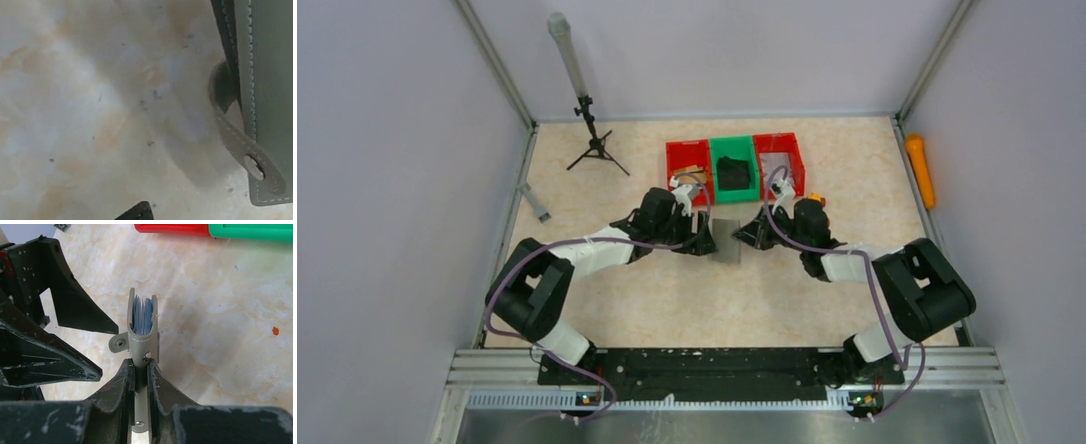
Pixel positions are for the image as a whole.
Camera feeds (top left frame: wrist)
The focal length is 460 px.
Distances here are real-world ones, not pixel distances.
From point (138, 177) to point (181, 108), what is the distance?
33mm

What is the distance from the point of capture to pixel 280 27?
11.7 cm

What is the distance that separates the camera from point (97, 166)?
0.184 metres

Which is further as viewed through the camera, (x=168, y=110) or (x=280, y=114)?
(x=168, y=110)

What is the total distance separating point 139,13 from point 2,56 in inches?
2.00

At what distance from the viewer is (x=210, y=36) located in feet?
0.642

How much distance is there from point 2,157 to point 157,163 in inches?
2.20

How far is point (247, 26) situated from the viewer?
0.117 m

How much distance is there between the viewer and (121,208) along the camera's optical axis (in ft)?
0.615

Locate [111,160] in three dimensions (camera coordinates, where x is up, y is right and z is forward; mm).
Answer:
(-20, -13, 185)

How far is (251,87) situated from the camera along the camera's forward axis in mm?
130

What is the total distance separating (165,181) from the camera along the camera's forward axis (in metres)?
0.193

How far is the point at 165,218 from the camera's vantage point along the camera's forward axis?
193mm

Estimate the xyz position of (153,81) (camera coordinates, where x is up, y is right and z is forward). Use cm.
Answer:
(1.1, 0.4, 18.9)

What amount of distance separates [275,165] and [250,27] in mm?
51

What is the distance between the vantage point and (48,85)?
6.98 inches

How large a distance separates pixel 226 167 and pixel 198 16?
66 millimetres

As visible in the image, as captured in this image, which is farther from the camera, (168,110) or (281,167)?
(168,110)

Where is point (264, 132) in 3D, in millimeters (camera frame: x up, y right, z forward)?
(-7, 37, 141)

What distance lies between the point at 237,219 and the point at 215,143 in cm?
3.8
